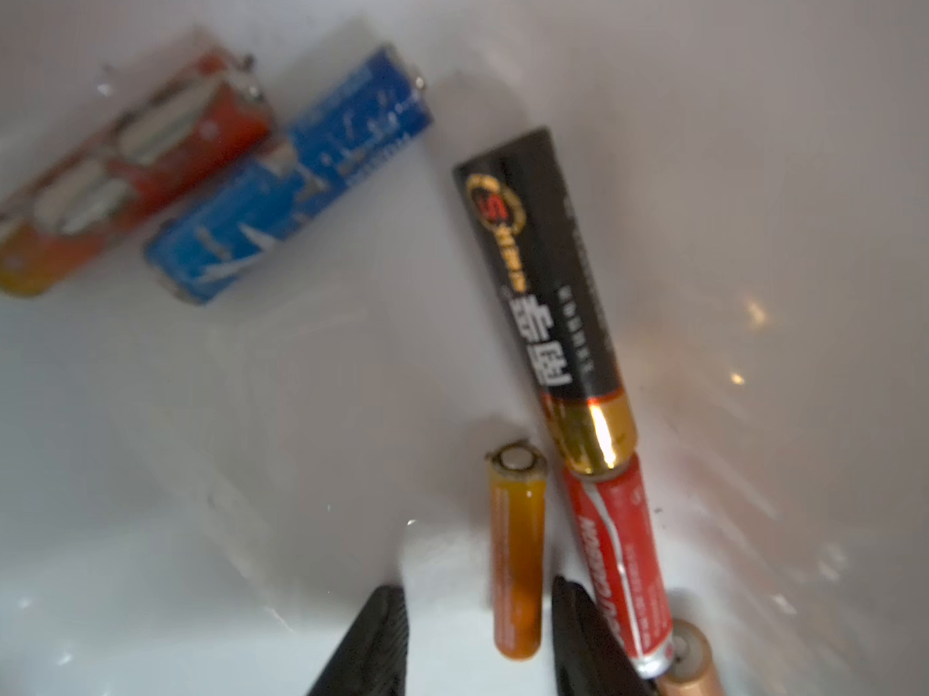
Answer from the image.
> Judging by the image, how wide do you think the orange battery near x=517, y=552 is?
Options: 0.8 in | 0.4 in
0.4 in
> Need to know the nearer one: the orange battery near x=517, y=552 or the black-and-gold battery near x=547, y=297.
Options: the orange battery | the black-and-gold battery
the black-and-gold battery
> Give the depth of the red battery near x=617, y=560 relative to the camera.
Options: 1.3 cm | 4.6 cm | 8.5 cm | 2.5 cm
8.5 cm
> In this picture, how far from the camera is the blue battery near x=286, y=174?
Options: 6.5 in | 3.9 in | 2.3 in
2.3 in
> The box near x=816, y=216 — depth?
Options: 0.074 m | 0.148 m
0.074 m
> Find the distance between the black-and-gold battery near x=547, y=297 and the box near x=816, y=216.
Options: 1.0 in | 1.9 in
1.9 in
